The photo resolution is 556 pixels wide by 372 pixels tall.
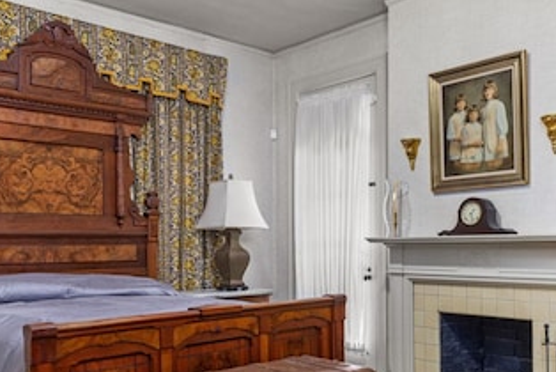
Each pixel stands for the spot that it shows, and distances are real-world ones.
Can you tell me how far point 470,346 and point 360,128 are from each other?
70.6 inches

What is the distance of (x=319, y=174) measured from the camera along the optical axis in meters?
4.93

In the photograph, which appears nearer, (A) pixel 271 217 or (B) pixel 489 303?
(B) pixel 489 303

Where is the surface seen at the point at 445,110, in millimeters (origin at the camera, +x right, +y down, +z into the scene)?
(1063, -468, 3857)

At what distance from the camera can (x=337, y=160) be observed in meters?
4.78

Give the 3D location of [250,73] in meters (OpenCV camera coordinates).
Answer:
(-0.23, -0.95, 5.32)

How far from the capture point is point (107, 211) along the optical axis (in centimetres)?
430

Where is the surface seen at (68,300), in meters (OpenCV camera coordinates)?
(-1.13, 0.62, 3.27)

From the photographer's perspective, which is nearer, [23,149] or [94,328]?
[94,328]

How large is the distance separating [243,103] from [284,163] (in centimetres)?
61

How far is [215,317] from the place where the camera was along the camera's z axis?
2.43 meters

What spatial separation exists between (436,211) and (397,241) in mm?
315

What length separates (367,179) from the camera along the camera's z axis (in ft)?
14.9

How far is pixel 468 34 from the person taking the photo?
12.4 ft

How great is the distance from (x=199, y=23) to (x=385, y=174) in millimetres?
1847

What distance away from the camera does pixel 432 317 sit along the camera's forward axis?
3.77 metres

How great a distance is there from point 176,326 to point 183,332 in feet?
0.14

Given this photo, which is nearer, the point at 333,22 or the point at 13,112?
the point at 13,112

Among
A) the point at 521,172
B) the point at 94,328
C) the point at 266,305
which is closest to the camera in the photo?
the point at 94,328

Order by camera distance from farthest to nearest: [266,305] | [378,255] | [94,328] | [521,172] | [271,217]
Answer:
[271,217] → [378,255] → [521,172] → [266,305] → [94,328]

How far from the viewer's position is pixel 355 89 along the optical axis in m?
4.72

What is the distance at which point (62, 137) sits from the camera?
13.7 feet

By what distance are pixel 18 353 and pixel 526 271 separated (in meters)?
2.61
